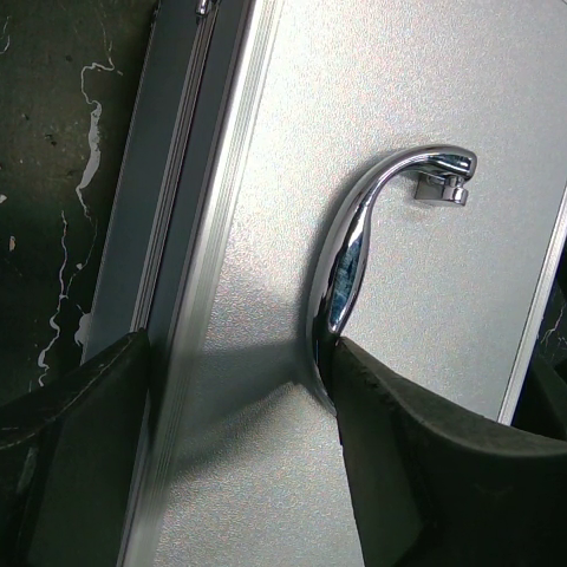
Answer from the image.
What about the curved chrome handle at <353, 248>, within 3 cm of the jaw tips?
Answer: No.
